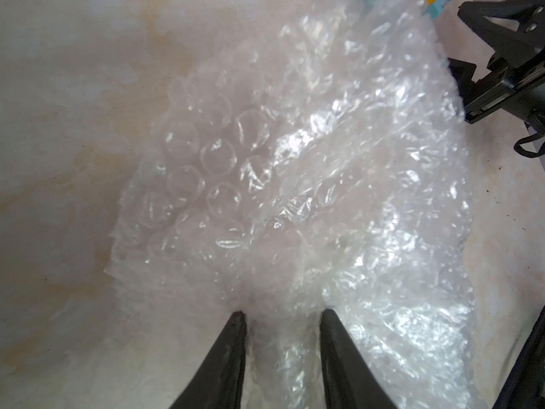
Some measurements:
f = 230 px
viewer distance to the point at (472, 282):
26.4 cm.
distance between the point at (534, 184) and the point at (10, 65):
61.8 cm.
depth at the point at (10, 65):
13.1 cm.
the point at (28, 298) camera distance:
12.4 cm.
